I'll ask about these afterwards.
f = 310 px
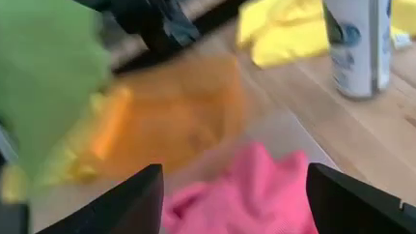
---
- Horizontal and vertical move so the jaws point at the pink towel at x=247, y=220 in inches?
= right: 1.1, then down: 5.6
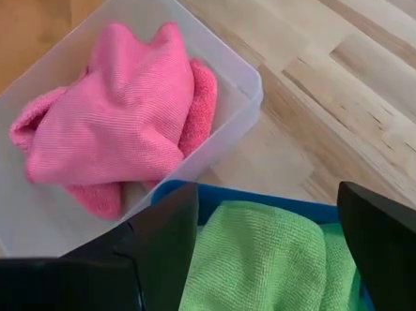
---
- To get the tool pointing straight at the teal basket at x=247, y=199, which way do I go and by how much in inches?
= left: 0.3, then down: 2.6
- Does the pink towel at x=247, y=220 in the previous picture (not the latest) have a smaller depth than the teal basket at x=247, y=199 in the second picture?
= no
